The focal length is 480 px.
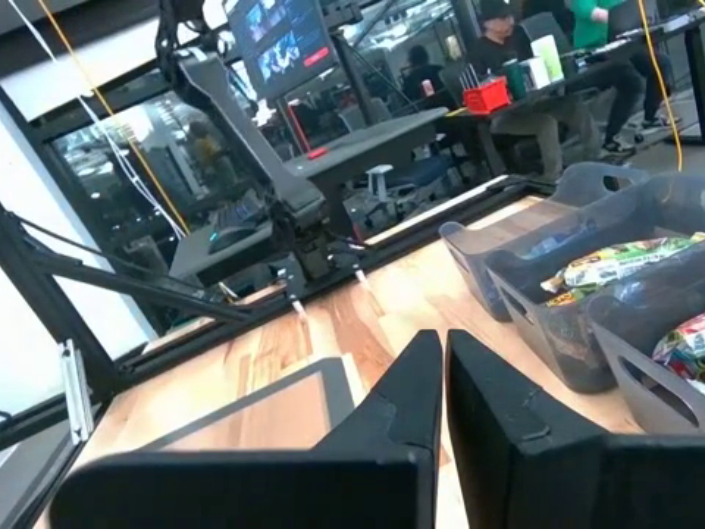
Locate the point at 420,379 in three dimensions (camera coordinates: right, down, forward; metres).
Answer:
(0.011, 0.019, 0.077)

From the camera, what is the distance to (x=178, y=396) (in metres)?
0.666

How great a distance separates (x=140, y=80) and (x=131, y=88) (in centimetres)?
8.7

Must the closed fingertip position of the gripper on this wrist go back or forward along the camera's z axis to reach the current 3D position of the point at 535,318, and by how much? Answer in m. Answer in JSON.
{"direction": "forward", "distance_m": 0.228}

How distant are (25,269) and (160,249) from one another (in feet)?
10.269

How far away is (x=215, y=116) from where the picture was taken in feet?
2.338

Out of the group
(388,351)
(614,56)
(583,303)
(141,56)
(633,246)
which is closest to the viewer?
(583,303)

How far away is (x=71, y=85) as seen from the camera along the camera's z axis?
3.402 m

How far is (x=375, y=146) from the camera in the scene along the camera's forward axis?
1.198 metres

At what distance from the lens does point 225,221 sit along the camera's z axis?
1.377 metres

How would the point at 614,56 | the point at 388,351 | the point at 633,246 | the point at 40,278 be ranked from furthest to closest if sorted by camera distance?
the point at 614,56 → the point at 40,278 → the point at 388,351 → the point at 633,246

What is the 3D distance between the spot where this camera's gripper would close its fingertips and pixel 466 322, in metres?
0.402

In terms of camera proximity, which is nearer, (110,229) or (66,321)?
(66,321)

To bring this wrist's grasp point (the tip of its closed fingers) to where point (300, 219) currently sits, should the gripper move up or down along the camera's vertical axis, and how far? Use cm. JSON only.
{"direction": "up", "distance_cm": 8.4}

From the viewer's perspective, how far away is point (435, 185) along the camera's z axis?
329.0 centimetres

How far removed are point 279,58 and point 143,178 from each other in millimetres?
2553

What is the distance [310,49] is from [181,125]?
8.410 ft

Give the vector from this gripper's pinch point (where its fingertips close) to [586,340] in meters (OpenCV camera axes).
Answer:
(0.137, 0.032, 0.199)

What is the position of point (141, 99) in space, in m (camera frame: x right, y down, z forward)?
(-1.465, -1.156, 3.467)

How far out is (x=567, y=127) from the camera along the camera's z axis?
9.598 ft

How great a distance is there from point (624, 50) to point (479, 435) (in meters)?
3.049

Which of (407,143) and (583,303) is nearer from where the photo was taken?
(583,303)

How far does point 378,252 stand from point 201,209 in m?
3.056

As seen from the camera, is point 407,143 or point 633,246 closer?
point 633,246

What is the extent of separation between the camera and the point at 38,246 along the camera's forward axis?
2.349 feet

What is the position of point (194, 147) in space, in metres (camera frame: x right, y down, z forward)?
(-1.122, -0.838, 3.530)

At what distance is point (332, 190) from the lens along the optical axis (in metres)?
1.183
